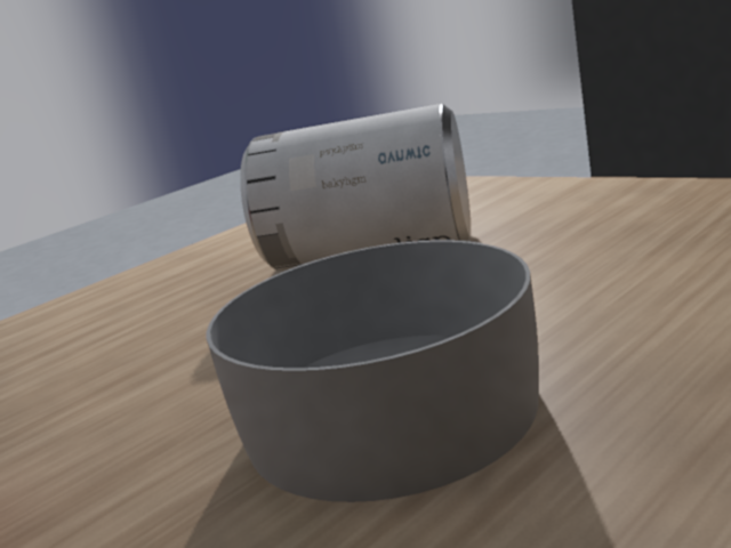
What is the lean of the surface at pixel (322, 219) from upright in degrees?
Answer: 6 degrees
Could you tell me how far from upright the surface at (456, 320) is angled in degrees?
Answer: 6 degrees
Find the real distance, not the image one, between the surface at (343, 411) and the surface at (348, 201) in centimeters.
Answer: 19.6 cm
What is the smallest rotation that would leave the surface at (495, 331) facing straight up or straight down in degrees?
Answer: 90 degrees
